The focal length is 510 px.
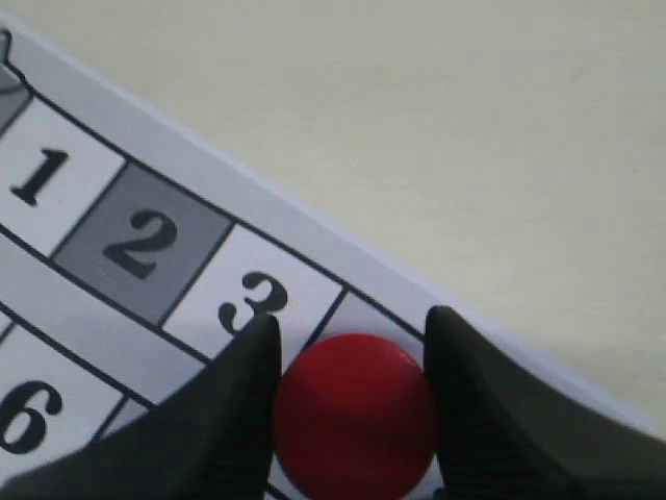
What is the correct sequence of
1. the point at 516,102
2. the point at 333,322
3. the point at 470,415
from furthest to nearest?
the point at 516,102 → the point at 333,322 → the point at 470,415

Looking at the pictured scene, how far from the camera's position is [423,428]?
106mm

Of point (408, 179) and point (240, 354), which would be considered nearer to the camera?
point (240, 354)

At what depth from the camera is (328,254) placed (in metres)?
0.18

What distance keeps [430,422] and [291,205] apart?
0.10m

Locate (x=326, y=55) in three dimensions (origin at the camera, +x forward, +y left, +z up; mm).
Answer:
(197, 2, 66)

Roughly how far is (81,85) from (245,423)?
0.16m

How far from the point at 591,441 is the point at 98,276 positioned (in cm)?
15.9

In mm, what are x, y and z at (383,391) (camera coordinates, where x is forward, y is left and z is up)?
(108, -11, -34)

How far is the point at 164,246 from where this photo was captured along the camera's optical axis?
178 millimetres

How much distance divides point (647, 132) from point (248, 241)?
14.8 centimetres

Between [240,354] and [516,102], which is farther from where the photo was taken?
[516,102]

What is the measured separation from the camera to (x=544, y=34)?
0.648 feet

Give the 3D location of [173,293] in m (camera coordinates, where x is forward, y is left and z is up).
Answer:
(0.174, 0.054, -0.021)

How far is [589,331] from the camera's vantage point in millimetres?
168

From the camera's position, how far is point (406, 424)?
10.6 cm

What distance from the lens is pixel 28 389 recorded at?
16.7cm

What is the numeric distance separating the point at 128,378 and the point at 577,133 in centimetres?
17.6

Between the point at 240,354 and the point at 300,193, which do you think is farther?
the point at 300,193

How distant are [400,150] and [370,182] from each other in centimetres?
1.6

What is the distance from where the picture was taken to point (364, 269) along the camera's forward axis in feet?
0.57

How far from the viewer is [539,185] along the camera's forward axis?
18.1 centimetres

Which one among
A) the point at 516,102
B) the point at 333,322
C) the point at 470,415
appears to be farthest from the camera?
the point at 516,102
